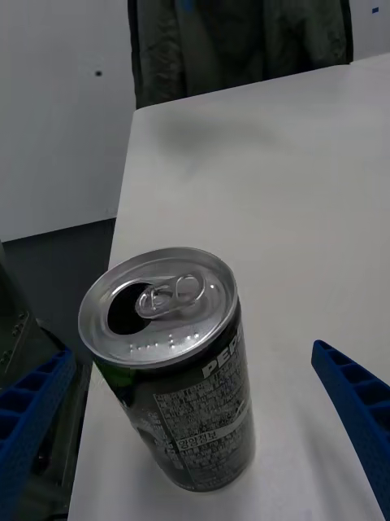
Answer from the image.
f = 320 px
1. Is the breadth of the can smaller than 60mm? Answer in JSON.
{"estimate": true}
